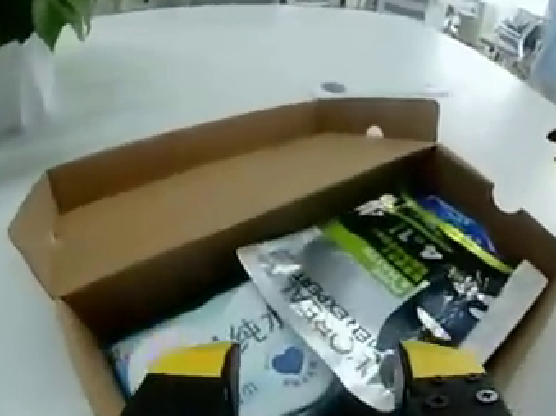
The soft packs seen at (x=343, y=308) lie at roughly seven inches from the camera.
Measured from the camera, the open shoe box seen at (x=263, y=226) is eight inches away.
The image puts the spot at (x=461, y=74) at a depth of twenty-seven inches.
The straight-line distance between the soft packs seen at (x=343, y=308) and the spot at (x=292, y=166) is five inches.
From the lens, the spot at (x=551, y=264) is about eight inches away.
